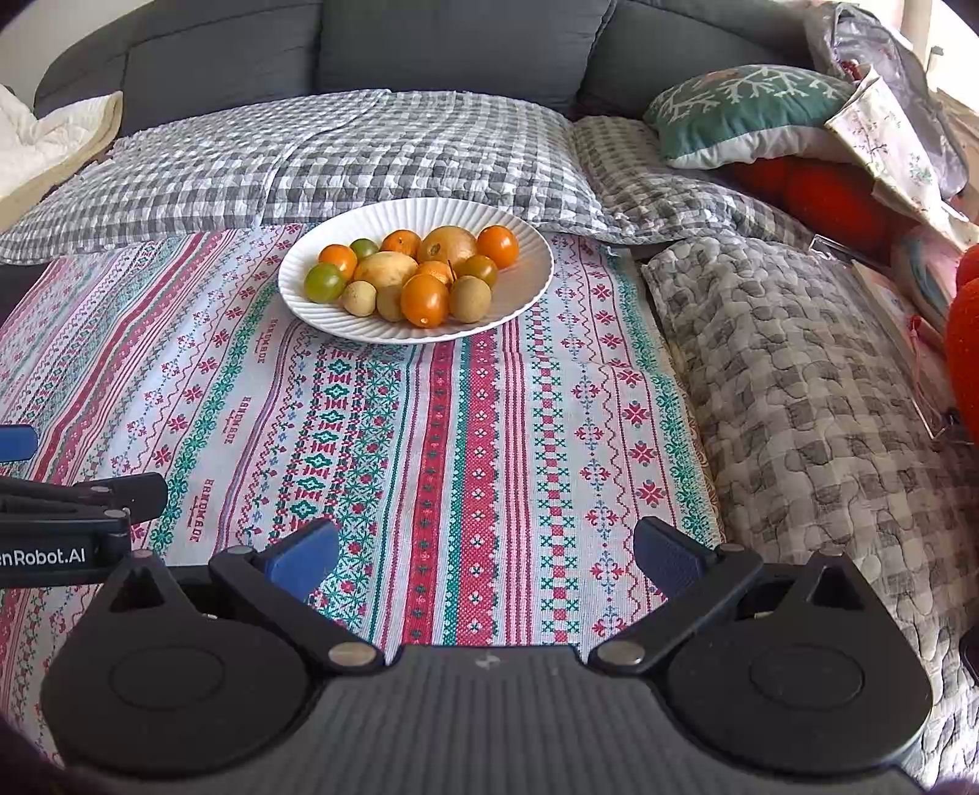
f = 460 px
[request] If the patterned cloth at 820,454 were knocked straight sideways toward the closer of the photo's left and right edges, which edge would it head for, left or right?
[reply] right
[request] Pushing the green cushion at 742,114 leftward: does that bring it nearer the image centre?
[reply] yes
